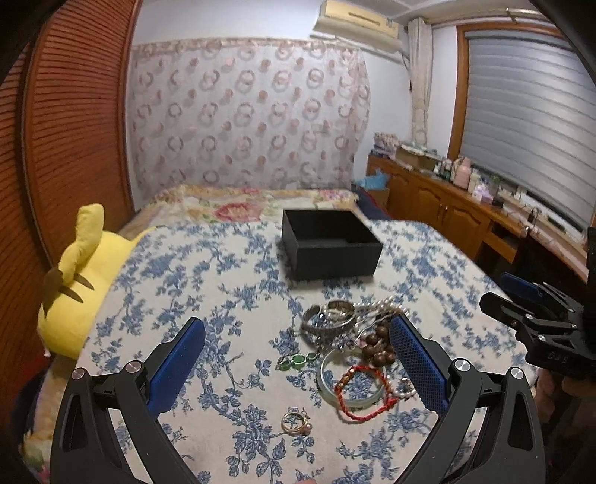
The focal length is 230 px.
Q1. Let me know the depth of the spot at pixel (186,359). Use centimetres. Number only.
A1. 8.5

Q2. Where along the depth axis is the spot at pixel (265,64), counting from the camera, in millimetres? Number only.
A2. 1520

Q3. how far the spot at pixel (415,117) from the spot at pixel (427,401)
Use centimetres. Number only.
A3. 246.1

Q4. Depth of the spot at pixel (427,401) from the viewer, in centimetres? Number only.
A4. 6.2

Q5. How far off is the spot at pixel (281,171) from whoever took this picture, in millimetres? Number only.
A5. 2129

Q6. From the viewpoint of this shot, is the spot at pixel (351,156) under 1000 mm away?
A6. No.

